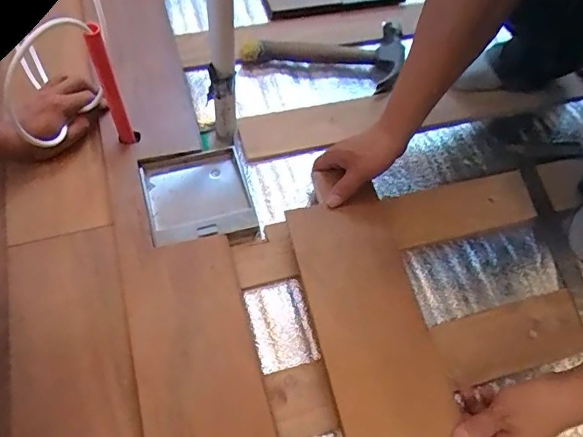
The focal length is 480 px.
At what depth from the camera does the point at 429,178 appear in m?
0.719

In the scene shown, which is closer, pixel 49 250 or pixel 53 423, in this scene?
pixel 53 423

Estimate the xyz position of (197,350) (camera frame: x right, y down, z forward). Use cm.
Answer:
(-10.7, 15.0, 54.0)

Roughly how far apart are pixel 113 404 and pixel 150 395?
0.040 m

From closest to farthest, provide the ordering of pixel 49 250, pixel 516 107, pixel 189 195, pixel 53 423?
pixel 53 423 → pixel 49 250 → pixel 189 195 → pixel 516 107

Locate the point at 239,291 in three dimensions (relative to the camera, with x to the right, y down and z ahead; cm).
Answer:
(-6.5, 9.1, 59.1)

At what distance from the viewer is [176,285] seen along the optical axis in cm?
57.6

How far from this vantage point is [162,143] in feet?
2.200

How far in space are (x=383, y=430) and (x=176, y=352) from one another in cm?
24.5

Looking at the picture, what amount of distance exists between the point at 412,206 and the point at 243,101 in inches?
12.36

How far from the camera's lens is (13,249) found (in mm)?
589

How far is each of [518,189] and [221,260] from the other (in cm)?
43.8

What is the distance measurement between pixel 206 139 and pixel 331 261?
0.946 feet

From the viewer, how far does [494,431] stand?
0.487 m

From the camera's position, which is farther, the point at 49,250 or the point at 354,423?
the point at 49,250

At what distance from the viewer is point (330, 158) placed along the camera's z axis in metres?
0.660

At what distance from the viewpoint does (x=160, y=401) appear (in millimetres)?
511

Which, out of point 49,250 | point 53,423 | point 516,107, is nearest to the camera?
point 53,423

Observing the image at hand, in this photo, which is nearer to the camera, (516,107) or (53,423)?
(53,423)

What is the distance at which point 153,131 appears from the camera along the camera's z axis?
68.2 centimetres

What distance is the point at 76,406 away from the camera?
50.8 cm

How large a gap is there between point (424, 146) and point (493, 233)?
170mm

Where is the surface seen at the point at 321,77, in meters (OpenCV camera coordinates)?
(0.050, -0.237, 0.800)
